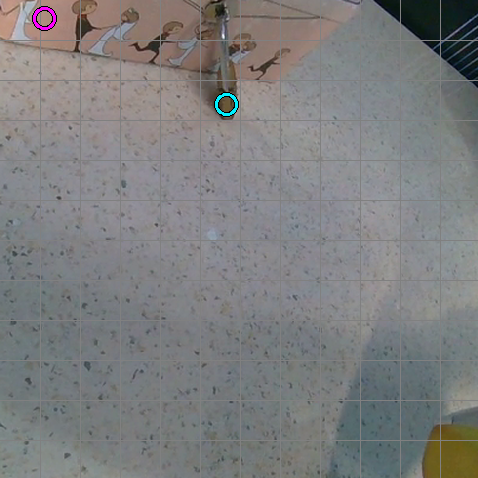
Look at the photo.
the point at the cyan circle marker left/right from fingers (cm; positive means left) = -2.1
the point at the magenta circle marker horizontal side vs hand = left
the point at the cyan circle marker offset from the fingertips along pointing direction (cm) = 27.4
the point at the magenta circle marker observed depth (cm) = 24.0
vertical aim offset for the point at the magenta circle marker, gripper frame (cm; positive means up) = 8.5
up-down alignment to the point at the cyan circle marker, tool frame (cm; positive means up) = 3.5
